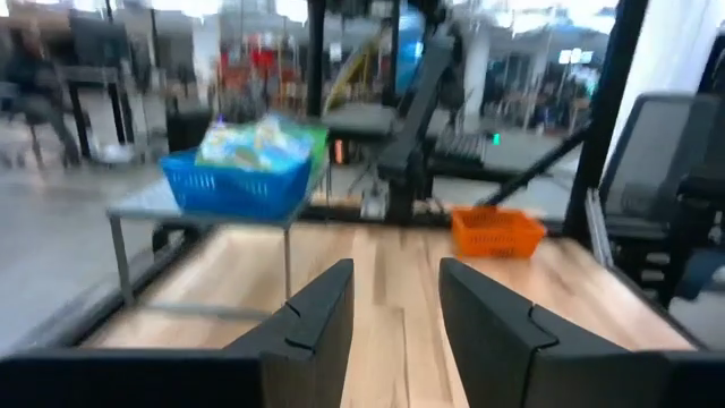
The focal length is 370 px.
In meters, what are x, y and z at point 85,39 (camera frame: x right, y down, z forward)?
(-2.755, -1.658, 3.563)

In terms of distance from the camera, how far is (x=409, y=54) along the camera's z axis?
1003 mm

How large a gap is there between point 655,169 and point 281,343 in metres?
1.828

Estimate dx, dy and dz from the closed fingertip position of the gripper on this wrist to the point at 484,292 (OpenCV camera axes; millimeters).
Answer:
(16, 0, -28)

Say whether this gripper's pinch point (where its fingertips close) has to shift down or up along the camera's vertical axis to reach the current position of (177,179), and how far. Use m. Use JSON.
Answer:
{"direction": "up", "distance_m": 0.050}

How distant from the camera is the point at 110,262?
2.175 m

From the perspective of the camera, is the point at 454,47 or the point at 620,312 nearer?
the point at 620,312

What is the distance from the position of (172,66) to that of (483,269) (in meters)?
4.183

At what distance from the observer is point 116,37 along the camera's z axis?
3.651 meters

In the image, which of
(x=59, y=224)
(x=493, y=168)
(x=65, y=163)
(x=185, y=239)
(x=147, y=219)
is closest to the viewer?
(x=147, y=219)

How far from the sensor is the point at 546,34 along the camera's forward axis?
331.7 cm

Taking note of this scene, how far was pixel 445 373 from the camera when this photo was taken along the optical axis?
0.387 meters

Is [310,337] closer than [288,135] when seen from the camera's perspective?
Yes

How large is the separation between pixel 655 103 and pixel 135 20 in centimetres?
433.8

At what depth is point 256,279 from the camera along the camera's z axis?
1.784 feet

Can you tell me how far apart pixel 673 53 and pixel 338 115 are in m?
2.905

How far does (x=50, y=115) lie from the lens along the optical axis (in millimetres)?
3680

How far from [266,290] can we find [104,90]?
4466 millimetres

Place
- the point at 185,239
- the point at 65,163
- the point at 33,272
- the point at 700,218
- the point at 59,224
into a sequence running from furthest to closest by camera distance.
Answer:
the point at 65,163, the point at 59,224, the point at 33,272, the point at 700,218, the point at 185,239

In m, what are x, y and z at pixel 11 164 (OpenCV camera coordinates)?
(-3.677, -0.446, 3.772)

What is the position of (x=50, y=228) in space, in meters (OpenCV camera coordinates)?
(-2.225, 0.144, 2.557)

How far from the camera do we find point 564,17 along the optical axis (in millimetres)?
3251

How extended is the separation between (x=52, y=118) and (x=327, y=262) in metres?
4.516

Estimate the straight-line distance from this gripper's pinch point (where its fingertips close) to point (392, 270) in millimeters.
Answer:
488

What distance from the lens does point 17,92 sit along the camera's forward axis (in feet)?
11.623

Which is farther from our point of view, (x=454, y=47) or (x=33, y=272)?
(x=33, y=272)

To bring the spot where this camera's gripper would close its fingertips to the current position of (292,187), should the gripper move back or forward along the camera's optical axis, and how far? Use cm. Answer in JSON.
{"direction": "forward", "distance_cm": 31.5}
